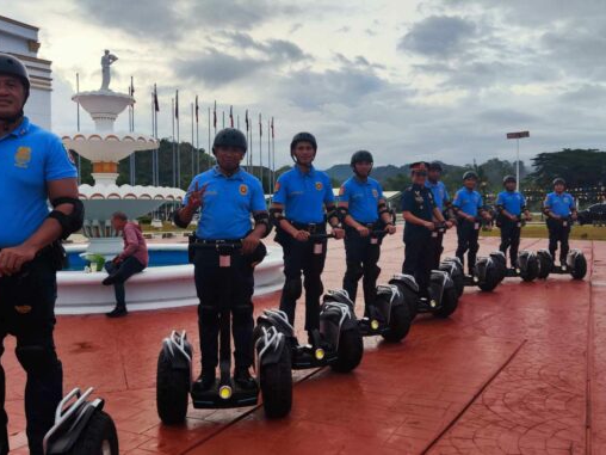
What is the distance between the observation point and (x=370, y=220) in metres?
6.15

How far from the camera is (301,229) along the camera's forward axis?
201 inches

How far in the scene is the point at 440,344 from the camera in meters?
6.16

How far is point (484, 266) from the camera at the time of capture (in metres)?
9.67

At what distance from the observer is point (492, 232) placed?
3294 cm

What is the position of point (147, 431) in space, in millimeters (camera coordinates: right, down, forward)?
(-1034, 1354, 3792)

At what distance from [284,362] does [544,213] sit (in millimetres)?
9064

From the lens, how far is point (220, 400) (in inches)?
154

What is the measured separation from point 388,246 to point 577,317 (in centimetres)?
1339

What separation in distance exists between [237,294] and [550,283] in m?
8.55

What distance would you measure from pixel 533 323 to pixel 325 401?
403 cm

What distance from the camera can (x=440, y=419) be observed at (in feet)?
13.0

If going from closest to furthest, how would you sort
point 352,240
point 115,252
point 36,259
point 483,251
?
1. point 36,259
2. point 352,240
3. point 115,252
4. point 483,251

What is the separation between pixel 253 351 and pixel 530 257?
7.91 meters

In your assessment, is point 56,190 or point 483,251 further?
point 483,251

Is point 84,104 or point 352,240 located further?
point 84,104

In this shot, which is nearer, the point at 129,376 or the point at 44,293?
the point at 44,293

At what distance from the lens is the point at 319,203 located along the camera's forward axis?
528 cm

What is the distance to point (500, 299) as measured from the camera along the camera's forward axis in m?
9.15

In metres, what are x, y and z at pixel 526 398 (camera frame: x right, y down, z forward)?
(1.71, 1.31, 4.42)

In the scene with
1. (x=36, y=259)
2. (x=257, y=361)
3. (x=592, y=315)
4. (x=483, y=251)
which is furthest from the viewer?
(x=483, y=251)

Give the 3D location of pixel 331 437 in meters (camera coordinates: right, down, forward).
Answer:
(0.18, 1.35, 3.68)

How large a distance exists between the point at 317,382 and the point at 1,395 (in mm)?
2723
